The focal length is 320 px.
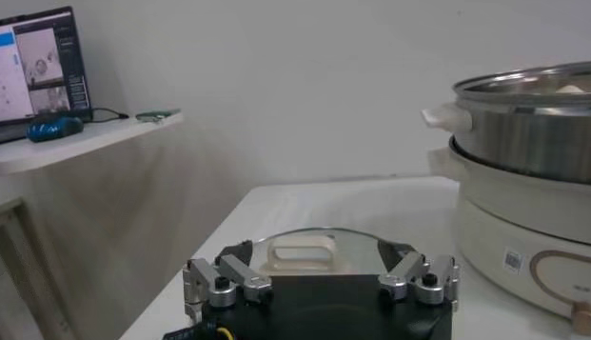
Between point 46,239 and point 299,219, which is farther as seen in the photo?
point 46,239

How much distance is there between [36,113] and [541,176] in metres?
1.029

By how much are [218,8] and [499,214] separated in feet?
2.217

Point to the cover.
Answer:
(297, 244)

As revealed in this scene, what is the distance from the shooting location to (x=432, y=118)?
1.167 feet

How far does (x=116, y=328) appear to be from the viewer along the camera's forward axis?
113.5 cm

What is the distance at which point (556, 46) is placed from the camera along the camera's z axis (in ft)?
1.889

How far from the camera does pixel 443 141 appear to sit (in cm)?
67.6

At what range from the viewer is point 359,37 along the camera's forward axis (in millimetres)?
653

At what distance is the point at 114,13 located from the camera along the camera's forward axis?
2.502 feet

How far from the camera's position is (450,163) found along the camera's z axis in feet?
1.211

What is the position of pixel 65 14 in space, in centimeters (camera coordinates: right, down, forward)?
(-53.8, -36.2, 73.5)

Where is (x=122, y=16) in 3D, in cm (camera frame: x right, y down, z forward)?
(-41.9, -37.0, 76.1)

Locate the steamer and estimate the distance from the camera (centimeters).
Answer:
(535, 118), 26.6 centimeters

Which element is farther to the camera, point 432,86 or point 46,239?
point 46,239

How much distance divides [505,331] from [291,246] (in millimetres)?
234

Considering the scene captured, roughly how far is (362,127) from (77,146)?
533 mm

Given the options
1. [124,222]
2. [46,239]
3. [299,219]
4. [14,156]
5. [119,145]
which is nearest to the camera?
[14,156]

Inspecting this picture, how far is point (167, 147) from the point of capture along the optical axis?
0.842 m
